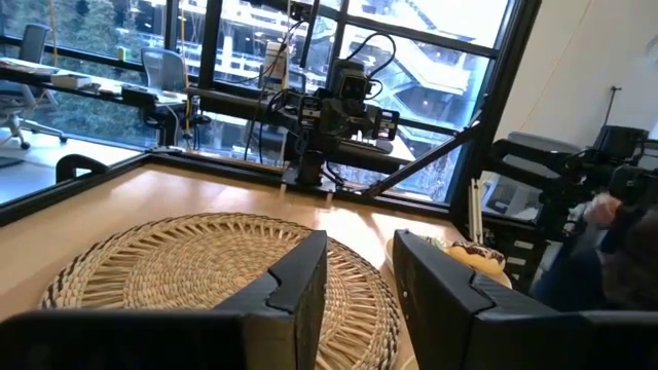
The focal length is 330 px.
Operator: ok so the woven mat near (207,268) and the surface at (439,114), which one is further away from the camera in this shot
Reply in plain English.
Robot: The surface at (439,114), I'd say.
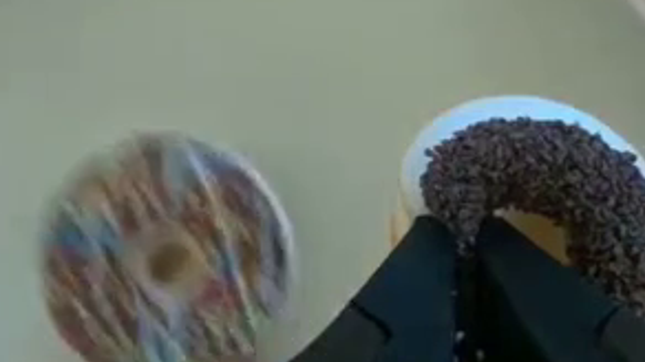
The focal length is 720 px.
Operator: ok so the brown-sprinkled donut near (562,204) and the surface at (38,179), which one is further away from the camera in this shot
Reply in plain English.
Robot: The surface at (38,179), I'd say.
